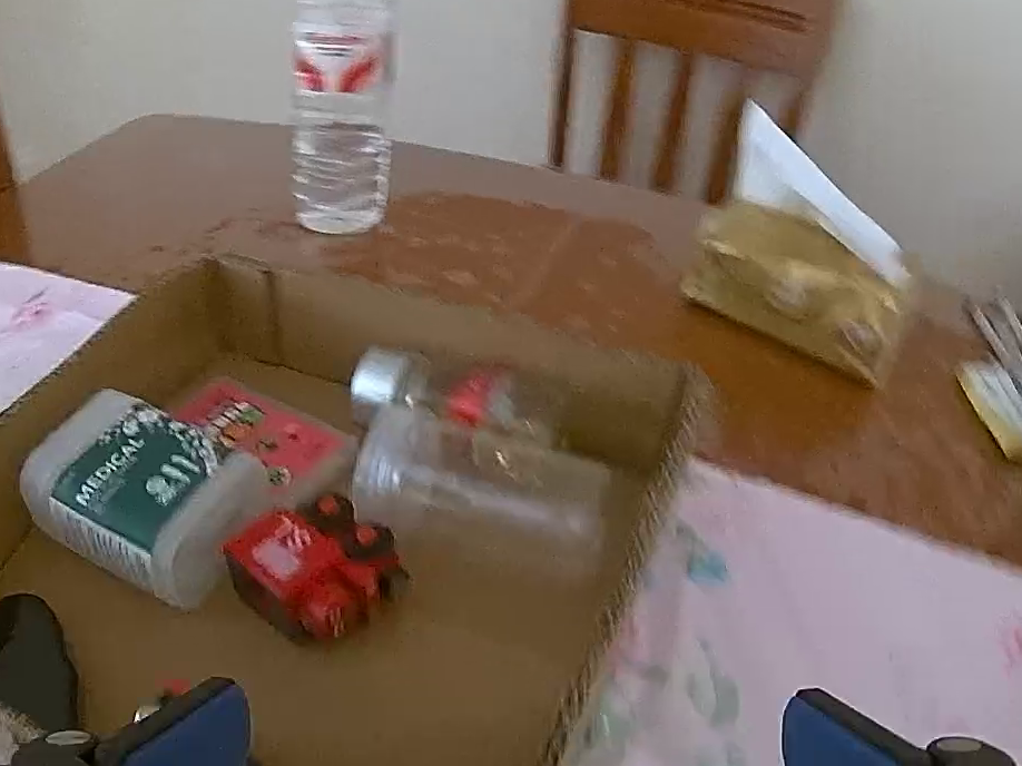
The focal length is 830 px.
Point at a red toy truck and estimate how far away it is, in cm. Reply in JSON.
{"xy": [314, 571], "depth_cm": 27.7}
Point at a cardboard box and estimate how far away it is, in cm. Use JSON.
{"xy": [413, 743], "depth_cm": 26.9}
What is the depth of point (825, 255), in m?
0.445
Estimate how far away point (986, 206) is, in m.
1.066
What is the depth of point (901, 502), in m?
0.391
